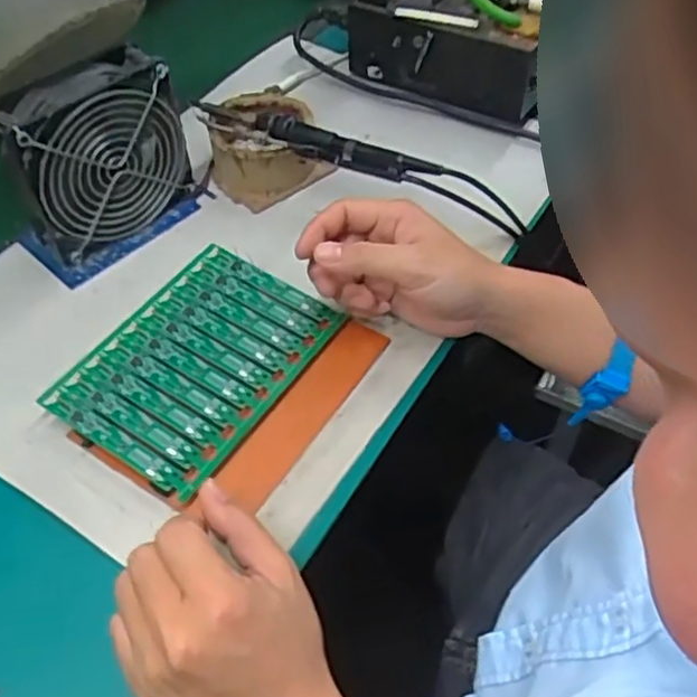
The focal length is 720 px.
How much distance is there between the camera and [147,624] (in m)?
0.34

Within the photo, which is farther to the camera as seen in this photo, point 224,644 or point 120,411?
point 120,411

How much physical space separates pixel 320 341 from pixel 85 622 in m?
0.21

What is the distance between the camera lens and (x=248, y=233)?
569 millimetres

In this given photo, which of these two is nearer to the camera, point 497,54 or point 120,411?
point 120,411

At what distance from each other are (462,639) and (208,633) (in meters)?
0.30

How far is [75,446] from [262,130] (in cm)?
26.7

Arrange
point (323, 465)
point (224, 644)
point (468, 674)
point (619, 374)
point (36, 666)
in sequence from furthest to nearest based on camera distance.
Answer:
point (468, 674) → point (619, 374) → point (323, 465) → point (36, 666) → point (224, 644)

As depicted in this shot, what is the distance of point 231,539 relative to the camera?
374 millimetres

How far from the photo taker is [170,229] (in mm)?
564

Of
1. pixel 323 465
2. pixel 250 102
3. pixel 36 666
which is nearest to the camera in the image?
pixel 36 666

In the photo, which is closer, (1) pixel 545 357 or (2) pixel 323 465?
(2) pixel 323 465

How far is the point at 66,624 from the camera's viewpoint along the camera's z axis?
1.274 ft

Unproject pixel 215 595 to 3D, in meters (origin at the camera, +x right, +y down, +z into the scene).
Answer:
(-0.060, 0.111, 0.328)

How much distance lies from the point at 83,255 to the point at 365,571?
0.42 metres

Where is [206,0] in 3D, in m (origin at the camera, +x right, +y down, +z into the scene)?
(-0.163, -0.399, 0.825)

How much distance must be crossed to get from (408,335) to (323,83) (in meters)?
0.30

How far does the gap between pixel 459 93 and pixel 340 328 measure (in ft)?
0.90

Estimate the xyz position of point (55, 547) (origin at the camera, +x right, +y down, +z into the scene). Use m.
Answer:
(-0.163, 0.111, 0.409)

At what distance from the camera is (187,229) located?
0.56 metres

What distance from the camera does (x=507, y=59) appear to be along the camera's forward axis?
594 millimetres

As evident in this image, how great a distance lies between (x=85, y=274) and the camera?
535mm

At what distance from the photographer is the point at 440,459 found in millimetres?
778
